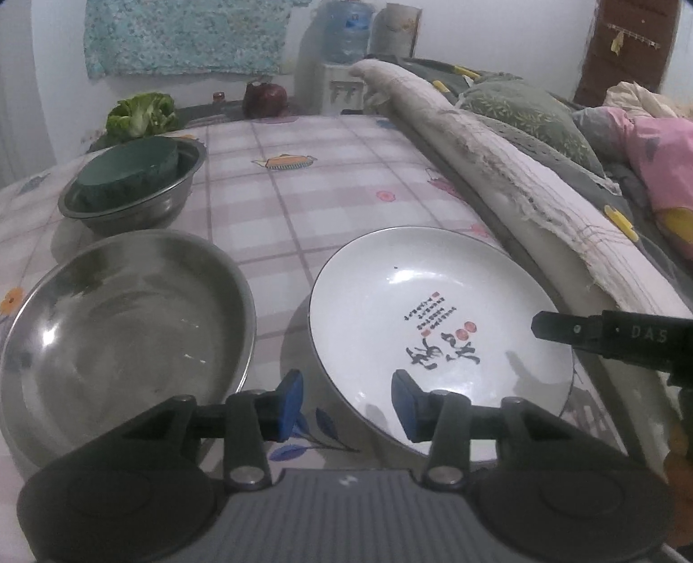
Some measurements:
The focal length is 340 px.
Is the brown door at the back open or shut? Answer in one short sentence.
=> The brown door looks shut.
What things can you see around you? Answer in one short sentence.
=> I can see metal bowls, a green bowl, a white plate, leafy greens, a checked cloth, a water bottle, a pillow and bedding, and a door.
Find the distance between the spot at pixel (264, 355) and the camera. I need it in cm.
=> roughly 20.8 cm
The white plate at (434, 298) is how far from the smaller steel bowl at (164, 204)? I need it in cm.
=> roughly 24.8 cm
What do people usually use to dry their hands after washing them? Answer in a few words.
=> A towel.
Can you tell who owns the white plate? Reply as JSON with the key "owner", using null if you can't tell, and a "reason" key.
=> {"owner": null, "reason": "I can't tell who owns the plate just by looking at it."}
